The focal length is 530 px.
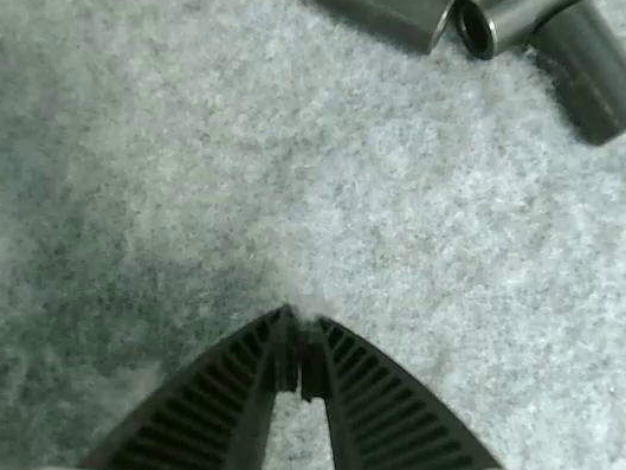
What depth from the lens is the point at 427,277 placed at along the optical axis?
0.138 m

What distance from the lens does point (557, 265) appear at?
0.452ft

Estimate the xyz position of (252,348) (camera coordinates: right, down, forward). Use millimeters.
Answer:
(-13, 24, 114)

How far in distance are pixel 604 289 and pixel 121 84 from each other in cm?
14.0

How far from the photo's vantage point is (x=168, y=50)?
0.148 metres

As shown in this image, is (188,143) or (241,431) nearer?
(241,431)

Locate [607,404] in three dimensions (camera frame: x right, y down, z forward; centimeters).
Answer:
(7.4, 4.3, 13.3)

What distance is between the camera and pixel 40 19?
15.0 centimetres

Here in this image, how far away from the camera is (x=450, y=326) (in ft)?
0.449

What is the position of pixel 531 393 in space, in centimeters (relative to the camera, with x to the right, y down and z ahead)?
(5.5, 4.0, 13.4)

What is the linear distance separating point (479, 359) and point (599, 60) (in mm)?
81

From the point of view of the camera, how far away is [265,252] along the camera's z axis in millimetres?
140

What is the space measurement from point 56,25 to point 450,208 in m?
0.119

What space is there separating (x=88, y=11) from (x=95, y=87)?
0.022 meters

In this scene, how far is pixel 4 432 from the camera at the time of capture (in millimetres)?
136

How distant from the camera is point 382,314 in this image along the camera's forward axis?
0.451ft

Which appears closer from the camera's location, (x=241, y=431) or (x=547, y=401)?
(x=241, y=431)

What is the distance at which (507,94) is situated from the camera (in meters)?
0.143

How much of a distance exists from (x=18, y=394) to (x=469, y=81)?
142 mm

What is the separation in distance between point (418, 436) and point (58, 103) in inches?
4.91
